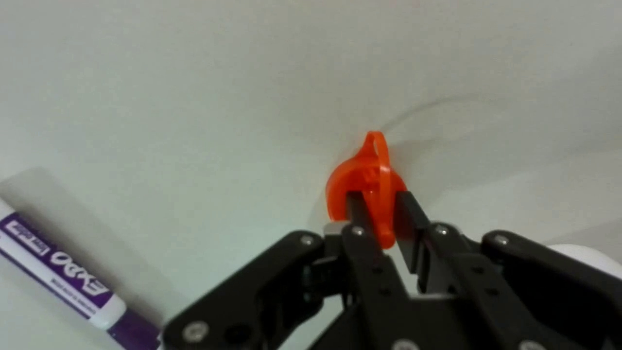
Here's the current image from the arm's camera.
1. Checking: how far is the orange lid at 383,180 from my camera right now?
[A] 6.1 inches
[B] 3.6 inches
A
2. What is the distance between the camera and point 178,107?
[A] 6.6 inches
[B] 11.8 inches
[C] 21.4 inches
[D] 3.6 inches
A
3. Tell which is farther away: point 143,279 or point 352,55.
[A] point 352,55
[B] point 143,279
B
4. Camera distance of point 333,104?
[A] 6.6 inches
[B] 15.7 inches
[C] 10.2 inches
A
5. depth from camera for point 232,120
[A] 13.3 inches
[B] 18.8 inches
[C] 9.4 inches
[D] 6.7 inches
D
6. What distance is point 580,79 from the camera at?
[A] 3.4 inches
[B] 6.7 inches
B
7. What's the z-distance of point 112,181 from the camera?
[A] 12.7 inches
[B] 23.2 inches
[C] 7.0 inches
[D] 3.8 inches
C
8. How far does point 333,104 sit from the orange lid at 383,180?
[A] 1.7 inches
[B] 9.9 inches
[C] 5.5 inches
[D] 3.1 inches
A
